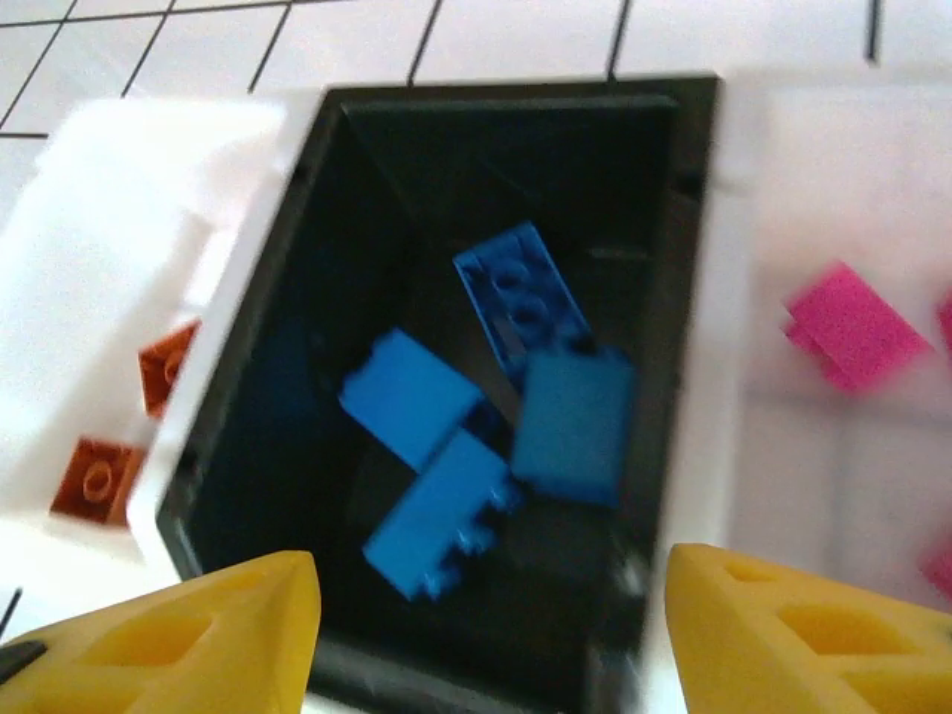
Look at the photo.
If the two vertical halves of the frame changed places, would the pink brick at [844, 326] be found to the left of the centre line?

Yes

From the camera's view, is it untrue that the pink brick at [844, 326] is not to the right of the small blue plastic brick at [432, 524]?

Yes

